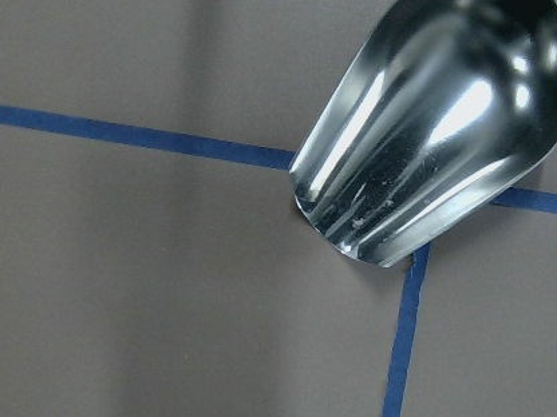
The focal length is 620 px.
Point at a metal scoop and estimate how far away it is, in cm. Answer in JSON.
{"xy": [455, 98], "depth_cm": 29.4}
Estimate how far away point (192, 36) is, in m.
0.316
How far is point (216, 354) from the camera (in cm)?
32.9
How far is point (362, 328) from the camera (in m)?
0.325
